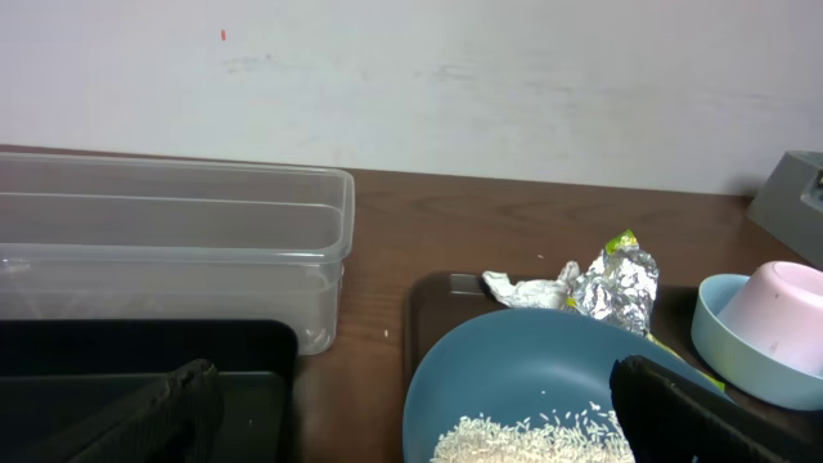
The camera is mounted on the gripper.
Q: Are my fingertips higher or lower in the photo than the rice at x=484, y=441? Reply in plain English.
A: In the photo, the fingertips appear higher than the rice at x=484, y=441.
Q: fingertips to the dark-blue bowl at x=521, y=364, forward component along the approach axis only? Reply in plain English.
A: The fingertips would draw even with the dark-blue bowl at x=521, y=364 after a forward move of 156 mm.
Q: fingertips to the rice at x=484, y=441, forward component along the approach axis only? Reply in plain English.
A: The fingertips would draw even with the rice at x=484, y=441 after a forward move of 101 mm.
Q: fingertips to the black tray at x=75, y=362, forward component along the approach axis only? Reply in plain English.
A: The fingertips would draw even with the black tray at x=75, y=362 after a forward move of 133 mm.
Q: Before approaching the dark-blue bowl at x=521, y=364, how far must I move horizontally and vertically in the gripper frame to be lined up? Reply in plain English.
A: The sideways and vertical offset from the gripper's axis to the dark-blue bowl at x=521, y=364 is 77 mm to the right and 144 mm down.
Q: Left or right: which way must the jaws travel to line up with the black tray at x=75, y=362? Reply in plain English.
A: With the gripper as reference, the black tray at x=75, y=362 sits to the left.
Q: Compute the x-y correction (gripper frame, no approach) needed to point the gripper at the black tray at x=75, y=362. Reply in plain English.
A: In the tool frame, pointing the fingers straight at the black tray at x=75, y=362 calls for a shift of 221 mm to the left and 122 mm down.
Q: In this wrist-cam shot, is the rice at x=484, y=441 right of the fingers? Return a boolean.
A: true
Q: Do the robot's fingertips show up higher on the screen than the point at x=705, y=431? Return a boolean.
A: True.
